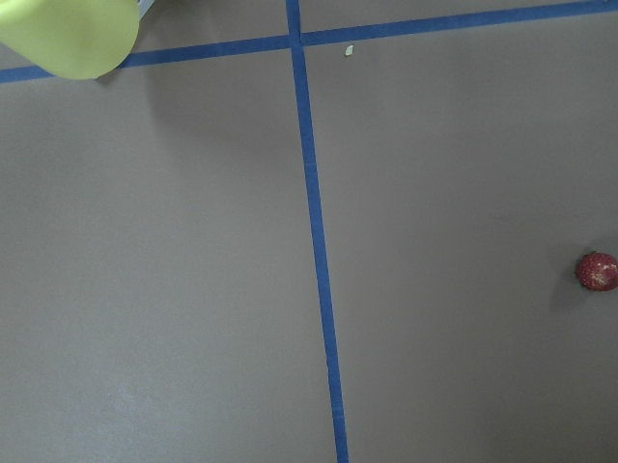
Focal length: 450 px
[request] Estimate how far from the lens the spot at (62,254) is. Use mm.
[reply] 364 mm
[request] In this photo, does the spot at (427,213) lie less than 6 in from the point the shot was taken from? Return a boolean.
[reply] false
